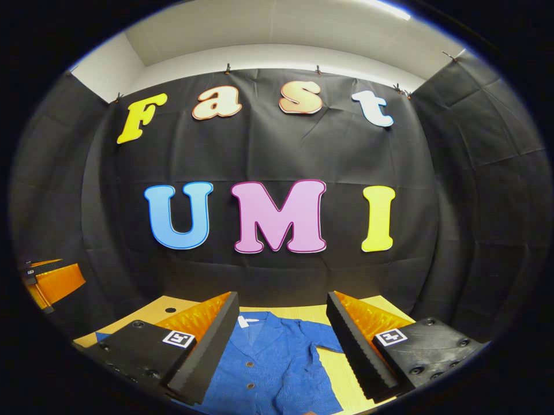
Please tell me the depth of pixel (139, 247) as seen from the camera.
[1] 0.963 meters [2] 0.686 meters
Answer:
[2]
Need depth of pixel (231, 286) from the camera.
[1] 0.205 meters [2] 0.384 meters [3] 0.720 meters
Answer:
[3]
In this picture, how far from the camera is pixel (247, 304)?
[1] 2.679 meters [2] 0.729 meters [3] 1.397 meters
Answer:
[2]
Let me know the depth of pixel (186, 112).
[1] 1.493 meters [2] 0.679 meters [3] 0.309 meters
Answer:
[2]
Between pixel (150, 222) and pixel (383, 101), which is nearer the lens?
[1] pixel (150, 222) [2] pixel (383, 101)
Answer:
[1]
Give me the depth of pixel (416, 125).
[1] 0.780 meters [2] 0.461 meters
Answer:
[1]
